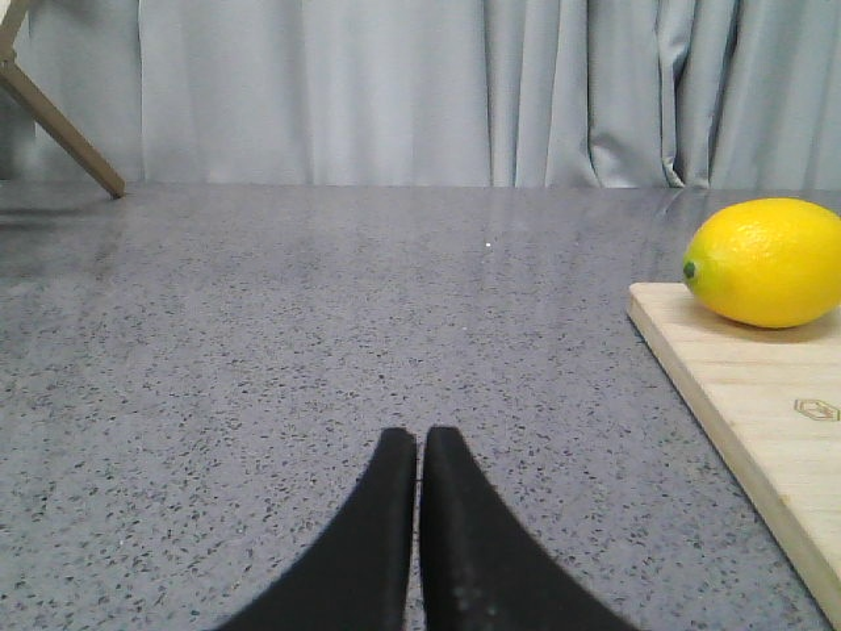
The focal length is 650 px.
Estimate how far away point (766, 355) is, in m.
0.30
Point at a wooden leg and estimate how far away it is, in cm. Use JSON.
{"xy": [59, 129], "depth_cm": 53.8}
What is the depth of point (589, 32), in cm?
64.9
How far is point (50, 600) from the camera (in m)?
0.20
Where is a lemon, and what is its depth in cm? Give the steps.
Location: (769, 263)
Edges: (762, 199), (762, 326)
Span in the image = 326 - 199 = 127 px
True span ≈ 6.4 cm
Distance = focal length × true span / span in the image = 650 × 6.4 / 127 = 32.8 cm
